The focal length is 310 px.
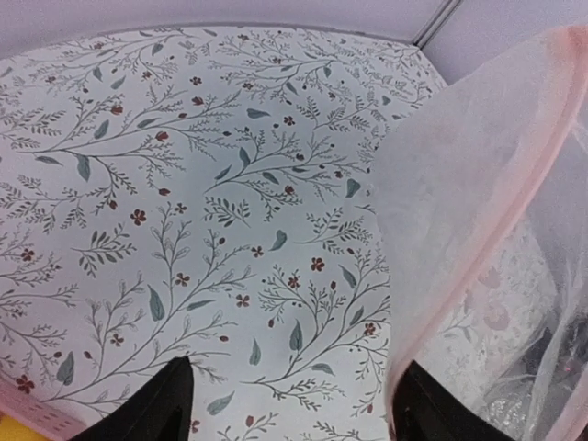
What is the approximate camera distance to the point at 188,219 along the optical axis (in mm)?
313

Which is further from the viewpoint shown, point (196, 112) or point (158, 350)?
point (196, 112)

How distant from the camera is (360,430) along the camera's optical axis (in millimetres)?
277

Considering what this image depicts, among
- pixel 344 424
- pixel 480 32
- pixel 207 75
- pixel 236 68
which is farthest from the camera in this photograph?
pixel 480 32

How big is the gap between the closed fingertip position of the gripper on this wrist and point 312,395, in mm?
227

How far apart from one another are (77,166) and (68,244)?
91 millimetres

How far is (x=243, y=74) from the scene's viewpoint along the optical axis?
42.6cm

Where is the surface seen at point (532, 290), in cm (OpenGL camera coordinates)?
(46.8, -14.4, -47.2)

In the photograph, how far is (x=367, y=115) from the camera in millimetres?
482

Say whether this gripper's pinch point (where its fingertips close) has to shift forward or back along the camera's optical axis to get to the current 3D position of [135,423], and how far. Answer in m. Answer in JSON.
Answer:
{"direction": "back", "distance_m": 0.038}

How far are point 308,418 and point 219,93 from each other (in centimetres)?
40.7

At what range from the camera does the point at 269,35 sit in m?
0.493

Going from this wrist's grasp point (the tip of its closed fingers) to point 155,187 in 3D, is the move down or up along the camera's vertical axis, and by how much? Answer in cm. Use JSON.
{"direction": "up", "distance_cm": 8.2}

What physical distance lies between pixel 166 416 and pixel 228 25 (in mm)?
568

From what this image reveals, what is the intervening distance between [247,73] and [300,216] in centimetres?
23.8

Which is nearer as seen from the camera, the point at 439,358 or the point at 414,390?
the point at 414,390

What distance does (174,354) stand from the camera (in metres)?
0.254

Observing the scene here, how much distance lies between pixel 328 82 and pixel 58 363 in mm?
527

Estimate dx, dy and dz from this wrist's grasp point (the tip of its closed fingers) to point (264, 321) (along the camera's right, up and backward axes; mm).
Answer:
(-27, -51, -203)

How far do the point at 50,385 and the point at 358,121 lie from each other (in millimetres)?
519

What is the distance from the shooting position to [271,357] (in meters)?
0.283

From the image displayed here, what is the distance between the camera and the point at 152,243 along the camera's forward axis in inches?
11.37

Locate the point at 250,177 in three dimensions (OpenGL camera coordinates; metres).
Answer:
(-0.047, 0.045, -0.359)

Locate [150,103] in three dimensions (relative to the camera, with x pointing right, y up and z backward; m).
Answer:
(-0.179, 0.143, -0.354)

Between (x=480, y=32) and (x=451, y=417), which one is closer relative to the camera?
(x=451, y=417)

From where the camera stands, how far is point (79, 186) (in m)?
0.282

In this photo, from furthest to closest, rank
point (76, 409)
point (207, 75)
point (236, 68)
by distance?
point (236, 68) → point (207, 75) → point (76, 409)
